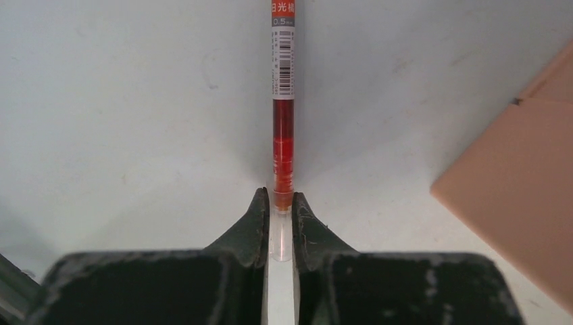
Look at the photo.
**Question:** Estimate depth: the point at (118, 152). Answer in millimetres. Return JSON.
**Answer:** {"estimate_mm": 146}

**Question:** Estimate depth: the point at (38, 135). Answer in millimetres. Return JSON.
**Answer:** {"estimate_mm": 141}

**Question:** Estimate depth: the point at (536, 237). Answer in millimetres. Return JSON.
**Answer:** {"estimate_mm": 109}

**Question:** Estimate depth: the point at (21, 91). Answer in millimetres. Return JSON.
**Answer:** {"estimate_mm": 134}

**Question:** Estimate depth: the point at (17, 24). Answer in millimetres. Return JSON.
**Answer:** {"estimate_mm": 124}

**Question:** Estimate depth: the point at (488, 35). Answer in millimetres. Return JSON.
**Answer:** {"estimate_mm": 140}

